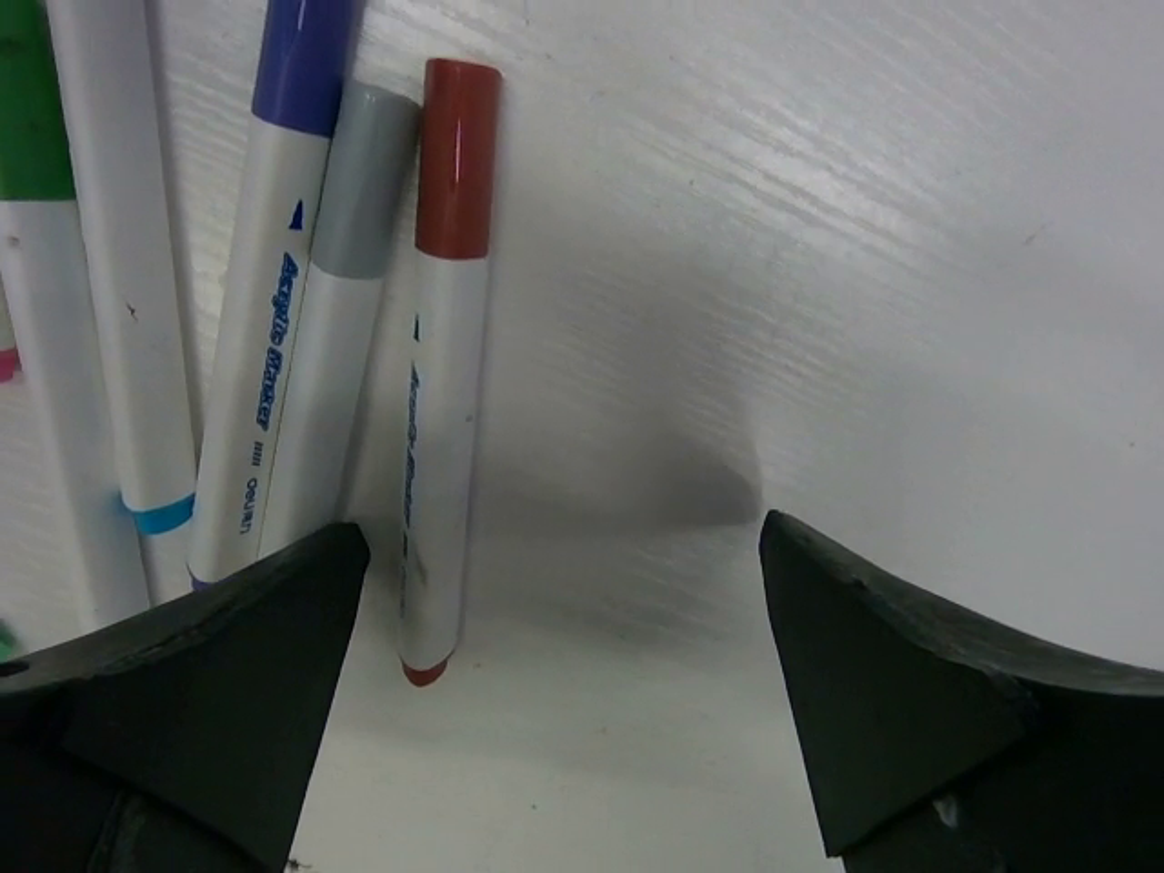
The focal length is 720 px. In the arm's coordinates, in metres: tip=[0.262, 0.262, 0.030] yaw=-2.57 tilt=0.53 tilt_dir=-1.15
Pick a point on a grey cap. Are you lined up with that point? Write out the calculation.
Grey cap: at (368, 184)
Going straight down, the gripper lands at: (558, 523)
Offset right in the image ≈ -0.031 m
Offset up in the image ≈ 0.069 m
Image right, in the arm's axes = (cos(yaw), sin(yaw)) = (cos(-2.57), sin(-2.57)) = (-0.841, -0.541)
Image up, in the arm's axes = (-sin(yaw), cos(yaw)) = (0.541, -0.841)
Move = offset right × image right + offset up × image up = -0.031 × (-0.841, -0.541) + 0.069 × (0.541, -0.841) = (0.063, -0.041) m
New position = tip + move = (0.262, 0.262) + (0.063, -0.041) = (0.325, 0.221) m
Length of the move = √(0.063² + (-0.041)²) = 0.075 m
Lined up (within 0.02 m)? 0.075 ≥ 0.02, so no
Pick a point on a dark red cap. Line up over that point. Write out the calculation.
Dark red cap: at (457, 155)
Going straight down, the gripper lands at: (558, 523)
Offset right in the image ≈ -0.015 m
Offset up in the image ≈ 0.073 m
Image right, in the arm's axes = (cos(yaw), sin(yaw)) = (cos(-2.57), sin(-2.57)) = (-0.841, -0.541)
Image up, in the arm's axes = (-sin(yaw), cos(yaw)) = (0.541, -0.841)
Move = offset right × image right + offset up × image up = -0.015 × (-0.841, -0.541) + 0.073 × (0.541, -0.841) = (0.052, -0.053) m
New position = tip + move = (0.262, 0.262) + (0.052, -0.053) = (0.314, 0.209) m
Length of the move = √(0.052² + (-0.053)²) = 0.074 m
Lined up before moving (within 0.02 m)? 0.074 ≥ 0.02, so no
